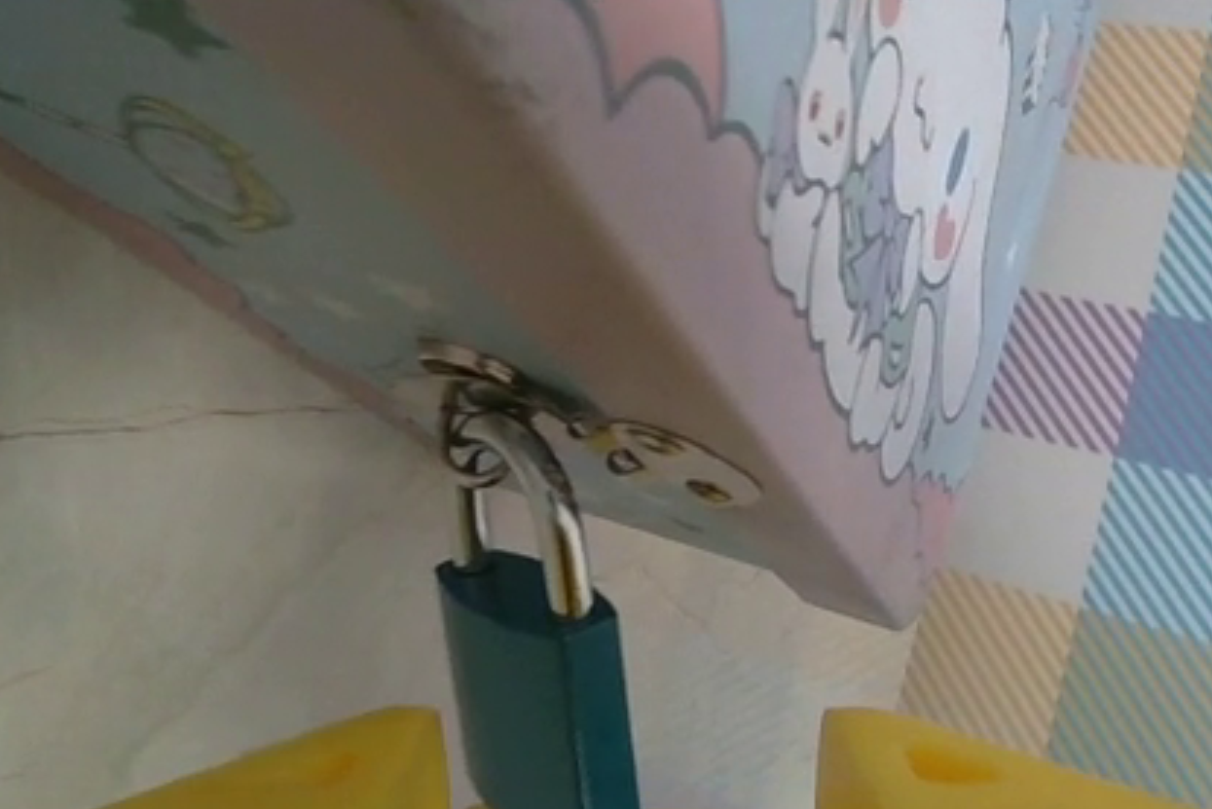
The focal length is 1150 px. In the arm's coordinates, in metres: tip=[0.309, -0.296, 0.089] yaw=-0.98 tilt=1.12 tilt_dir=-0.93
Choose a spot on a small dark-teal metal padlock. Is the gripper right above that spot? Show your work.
Small dark-teal metal padlock: at (538, 693)
Going straight down, the gripper lands at: (37, 555)
Gap right in the image ≈ 0.008 m
Gap up in the image ≈ -0.003 m
Image right, in the arm's axes = (cos(yaw), sin(yaw)) = (cos(-0.98), sin(-0.98)) = (0.557, -0.830)
Image up, in the arm's axes = (-sin(yaw), cos(yaw)) = (0.830, 0.557)
Move = gap right × image right + gap up × image up = 0.008 × (0.557, -0.830) + (-0.003) × (0.830, 0.557) = (0.002, -0.008) m
New position = tip + move = (0.309, -0.296) + (0.002, -0.008) = (0.311, -0.304) m
Distance to move = √(0.002² + (-0.008)²) = 0.008 m
Lined up (within 0.02 m)? 0.008 < 0.02, so yes
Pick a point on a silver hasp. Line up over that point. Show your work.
Silver hasp: at (582, 430)
Going straight down, the gripper lands at: (37, 555)
Gap right in the image ≈ 0.024 m
Gap up in the image ≈ 0.015 m
Image right, in the arm's axes = (cos(yaw), sin(yaw)) = (cos(-0.98), sin(-0.98)) = (0.557, -0.830)
Image up, in the arm's axes = (-sin(yaw), cos(yaw)) = (0.830, 0.557)
Move = gap right × image right + gap up × image up = 0.024 × (0.557, -0.830) + 0.015 × (0.830, 0.557) = (0.026, -0.012) m
New position = tip + move = (0.309, -0.296) + (0.026, -0.012) = (0.335, -0.308) m
Distance to move = √(0.026² + (-0.012)²) = 0.029 m
Lined up before the move (within 0.02 m)? 0.029 ≥ 0.02, so no
